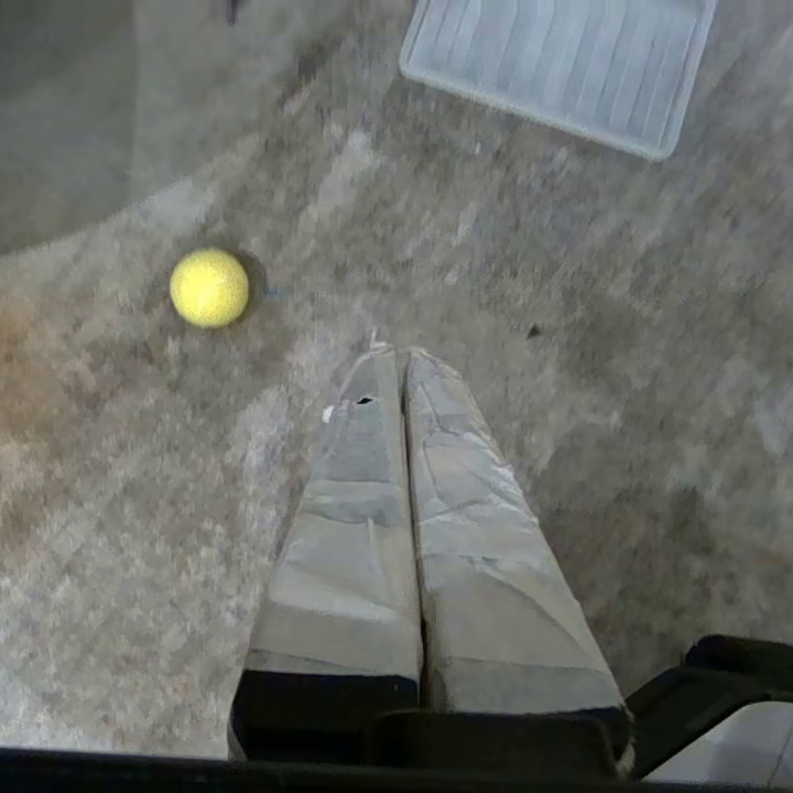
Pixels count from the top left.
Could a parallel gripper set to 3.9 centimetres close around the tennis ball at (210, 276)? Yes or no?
no
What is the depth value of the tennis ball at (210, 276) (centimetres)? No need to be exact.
The camera is separated from the tennis ball at (210, 276) by 59 centimetres.
